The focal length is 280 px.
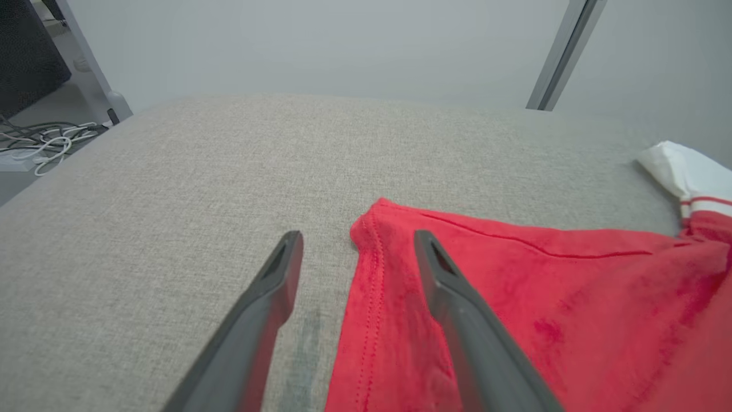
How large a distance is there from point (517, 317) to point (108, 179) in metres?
0.299

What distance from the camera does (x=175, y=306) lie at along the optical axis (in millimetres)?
141

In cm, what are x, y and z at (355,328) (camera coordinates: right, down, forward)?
(-0.4, 6.0, 13.1)

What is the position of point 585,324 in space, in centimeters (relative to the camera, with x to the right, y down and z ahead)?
(10.1, 5.7, 12.5)

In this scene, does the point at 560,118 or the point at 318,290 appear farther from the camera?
the point at 560,118

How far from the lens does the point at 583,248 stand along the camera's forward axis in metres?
0.157

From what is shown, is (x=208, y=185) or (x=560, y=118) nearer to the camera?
(x=208, y=185)

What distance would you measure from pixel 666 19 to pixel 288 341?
748 mm

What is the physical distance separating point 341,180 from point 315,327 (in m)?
0.108

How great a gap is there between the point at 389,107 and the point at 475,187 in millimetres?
158

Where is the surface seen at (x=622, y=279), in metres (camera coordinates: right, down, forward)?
(0.131, 0.040, 0.137)

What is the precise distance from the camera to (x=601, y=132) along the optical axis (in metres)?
0.281

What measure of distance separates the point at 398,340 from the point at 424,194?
0.105m

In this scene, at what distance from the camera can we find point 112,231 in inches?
6.99

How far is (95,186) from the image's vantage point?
0.214 m

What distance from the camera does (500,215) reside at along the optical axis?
186 mm

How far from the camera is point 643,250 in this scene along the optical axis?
15.1cm

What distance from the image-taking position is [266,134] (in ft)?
0.871

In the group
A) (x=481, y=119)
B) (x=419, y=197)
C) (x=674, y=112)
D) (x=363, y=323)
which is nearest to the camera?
(x=363, y=323)

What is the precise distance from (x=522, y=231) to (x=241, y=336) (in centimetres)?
16.0

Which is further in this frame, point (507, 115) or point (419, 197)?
point (507, 115)

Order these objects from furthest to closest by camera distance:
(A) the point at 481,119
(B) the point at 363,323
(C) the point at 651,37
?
1. (C) the point at 651,37
2. (A) the point at 481,119
3. (B) the point at 363,323

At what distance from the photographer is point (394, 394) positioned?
11.1 cm
